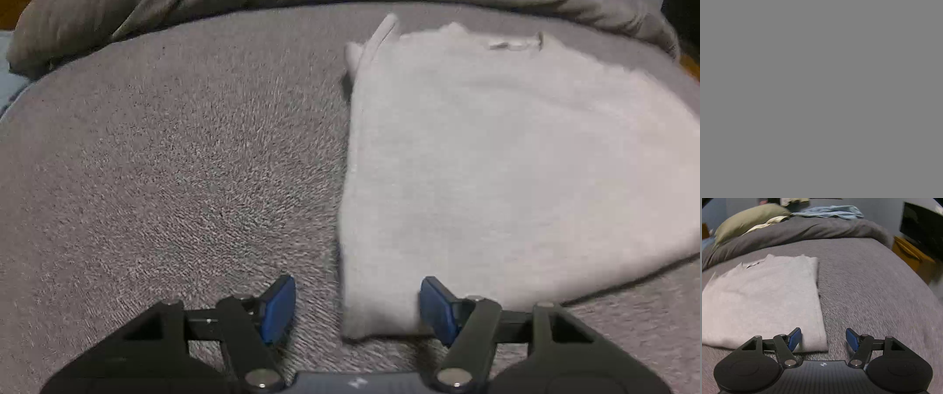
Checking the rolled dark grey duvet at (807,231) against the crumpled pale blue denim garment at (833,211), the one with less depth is the rolled dark grey duvet.
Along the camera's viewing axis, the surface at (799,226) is 544 mm out.
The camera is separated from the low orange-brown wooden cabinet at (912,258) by 823 mm.
